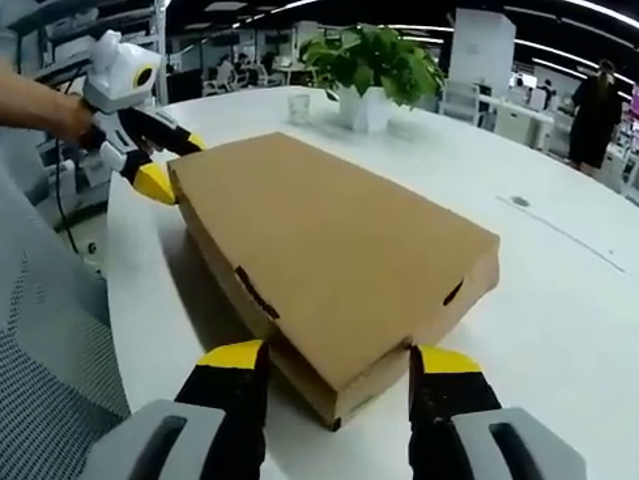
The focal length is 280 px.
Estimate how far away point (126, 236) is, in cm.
29.1
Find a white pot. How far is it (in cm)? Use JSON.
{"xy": [365, 114], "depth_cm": 68.5}
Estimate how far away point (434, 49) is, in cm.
494.5
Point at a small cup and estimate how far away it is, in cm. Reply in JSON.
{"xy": [298, 102], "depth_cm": 74.5}
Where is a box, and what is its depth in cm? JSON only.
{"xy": [344, 268], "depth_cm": 13.6}
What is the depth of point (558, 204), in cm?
43.7
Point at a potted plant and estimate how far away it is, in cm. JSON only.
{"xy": [376, 69], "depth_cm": 58.3}
